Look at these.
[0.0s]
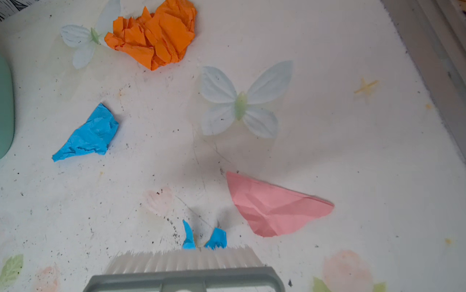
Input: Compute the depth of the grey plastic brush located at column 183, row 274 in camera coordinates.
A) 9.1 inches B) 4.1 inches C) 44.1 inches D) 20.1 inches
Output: B
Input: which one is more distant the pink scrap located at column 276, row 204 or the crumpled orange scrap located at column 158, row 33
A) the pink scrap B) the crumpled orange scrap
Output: B
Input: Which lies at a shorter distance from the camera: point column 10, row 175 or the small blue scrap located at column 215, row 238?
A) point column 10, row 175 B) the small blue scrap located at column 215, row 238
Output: B
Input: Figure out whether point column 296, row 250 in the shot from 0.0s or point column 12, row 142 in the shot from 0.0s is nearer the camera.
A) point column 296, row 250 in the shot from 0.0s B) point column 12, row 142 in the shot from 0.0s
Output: A
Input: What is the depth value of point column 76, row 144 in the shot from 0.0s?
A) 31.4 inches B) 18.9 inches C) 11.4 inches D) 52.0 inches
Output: C
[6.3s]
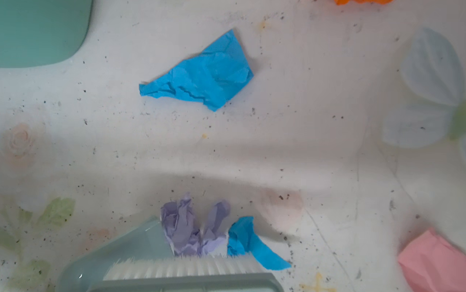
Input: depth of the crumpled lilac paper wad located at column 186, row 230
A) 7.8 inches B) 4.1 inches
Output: A
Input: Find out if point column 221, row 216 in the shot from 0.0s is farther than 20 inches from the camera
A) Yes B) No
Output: B
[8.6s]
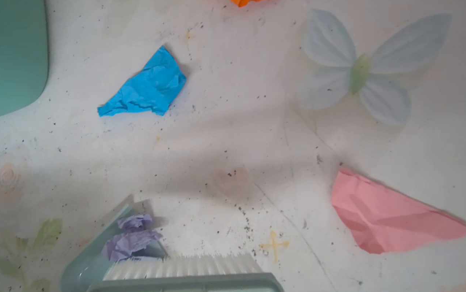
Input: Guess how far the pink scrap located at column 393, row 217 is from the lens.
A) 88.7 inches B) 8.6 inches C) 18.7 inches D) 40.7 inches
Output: B
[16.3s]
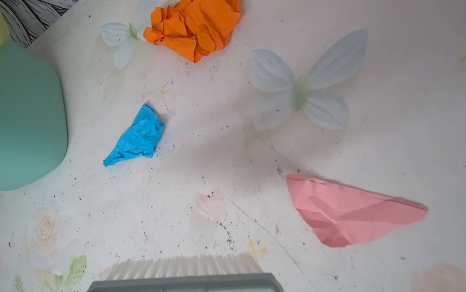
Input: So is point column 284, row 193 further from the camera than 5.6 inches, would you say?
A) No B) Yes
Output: B
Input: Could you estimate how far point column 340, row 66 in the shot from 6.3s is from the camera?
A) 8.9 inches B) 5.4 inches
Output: A
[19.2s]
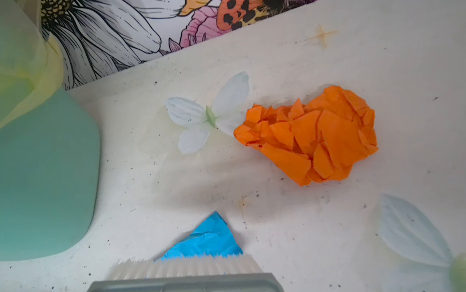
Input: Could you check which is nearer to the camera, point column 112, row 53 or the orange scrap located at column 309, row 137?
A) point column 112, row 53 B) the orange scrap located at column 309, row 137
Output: B
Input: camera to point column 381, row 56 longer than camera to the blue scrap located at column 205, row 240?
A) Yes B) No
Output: A
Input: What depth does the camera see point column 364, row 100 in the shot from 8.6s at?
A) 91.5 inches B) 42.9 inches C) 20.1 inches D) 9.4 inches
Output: D
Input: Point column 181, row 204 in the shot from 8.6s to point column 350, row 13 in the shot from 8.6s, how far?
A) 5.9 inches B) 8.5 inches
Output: B
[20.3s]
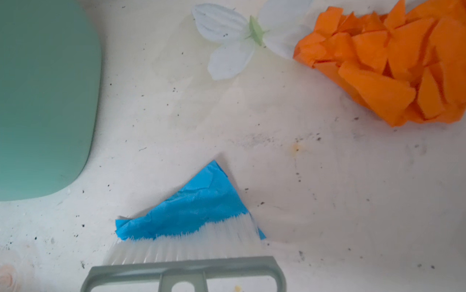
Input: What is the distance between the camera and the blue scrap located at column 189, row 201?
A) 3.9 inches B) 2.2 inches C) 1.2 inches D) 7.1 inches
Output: D
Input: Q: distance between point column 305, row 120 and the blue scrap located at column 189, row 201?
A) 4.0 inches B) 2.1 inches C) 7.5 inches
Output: A
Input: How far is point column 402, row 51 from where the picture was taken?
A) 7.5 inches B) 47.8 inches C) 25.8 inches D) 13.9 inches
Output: A
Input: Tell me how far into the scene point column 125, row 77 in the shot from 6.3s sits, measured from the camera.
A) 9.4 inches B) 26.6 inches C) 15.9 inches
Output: A
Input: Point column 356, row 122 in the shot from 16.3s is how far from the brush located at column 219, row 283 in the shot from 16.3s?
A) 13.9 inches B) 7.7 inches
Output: B
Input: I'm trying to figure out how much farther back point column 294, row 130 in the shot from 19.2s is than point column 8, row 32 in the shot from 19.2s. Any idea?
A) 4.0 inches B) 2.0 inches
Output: A
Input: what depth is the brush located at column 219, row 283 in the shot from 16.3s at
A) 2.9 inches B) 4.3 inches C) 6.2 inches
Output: B
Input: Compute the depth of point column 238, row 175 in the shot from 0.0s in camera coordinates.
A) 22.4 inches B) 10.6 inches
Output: B
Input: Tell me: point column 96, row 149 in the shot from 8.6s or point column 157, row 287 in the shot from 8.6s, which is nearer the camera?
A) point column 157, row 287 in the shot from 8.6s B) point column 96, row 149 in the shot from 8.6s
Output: A
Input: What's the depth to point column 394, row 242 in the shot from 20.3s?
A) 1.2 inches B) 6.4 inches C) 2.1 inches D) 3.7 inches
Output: B
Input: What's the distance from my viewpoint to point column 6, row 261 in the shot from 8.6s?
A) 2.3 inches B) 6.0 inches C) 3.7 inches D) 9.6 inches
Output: D
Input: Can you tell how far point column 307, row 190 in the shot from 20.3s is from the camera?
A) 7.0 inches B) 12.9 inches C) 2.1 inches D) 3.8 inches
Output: A
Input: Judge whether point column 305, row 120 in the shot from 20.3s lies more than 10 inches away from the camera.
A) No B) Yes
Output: A
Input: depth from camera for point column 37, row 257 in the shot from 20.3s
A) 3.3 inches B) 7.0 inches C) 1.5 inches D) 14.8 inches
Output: B
